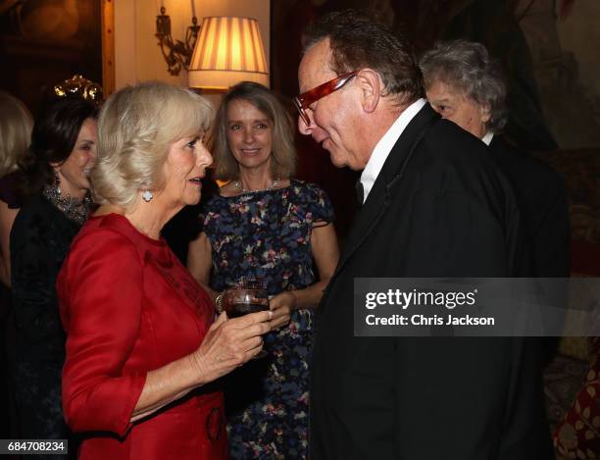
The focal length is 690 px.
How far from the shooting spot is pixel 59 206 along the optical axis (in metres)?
3.18

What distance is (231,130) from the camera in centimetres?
354

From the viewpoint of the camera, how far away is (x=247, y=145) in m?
3.47

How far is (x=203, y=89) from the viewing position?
18.9 ft

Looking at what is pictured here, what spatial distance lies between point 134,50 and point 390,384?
6.00m

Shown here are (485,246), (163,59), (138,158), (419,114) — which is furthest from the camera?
(163,59)

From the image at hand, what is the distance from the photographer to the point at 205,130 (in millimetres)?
2281

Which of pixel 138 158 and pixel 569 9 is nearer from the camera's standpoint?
pixel 138 158

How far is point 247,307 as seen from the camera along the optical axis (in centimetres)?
206

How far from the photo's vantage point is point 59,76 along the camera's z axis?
641 cm

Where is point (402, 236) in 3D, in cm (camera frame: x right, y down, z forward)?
(23, 2, 155)

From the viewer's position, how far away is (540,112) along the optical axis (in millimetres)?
3869

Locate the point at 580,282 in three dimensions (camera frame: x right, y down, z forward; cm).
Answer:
(153, 29, 379)

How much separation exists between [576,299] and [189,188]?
8.29 feet

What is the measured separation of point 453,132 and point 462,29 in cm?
280

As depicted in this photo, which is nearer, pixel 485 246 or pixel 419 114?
pixel 485 246

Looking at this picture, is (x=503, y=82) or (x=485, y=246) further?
(x=503, y=82)

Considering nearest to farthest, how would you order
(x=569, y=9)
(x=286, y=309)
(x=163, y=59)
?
(x=286, y=309) → (x=569, y=9) → (x=163, y=59)

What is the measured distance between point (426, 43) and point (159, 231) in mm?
2866

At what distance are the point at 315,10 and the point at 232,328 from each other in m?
4.23

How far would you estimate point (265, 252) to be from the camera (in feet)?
10.8

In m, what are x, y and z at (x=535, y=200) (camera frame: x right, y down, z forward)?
(1.00, -0.12, 2.94)

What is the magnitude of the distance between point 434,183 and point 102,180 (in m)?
1.07
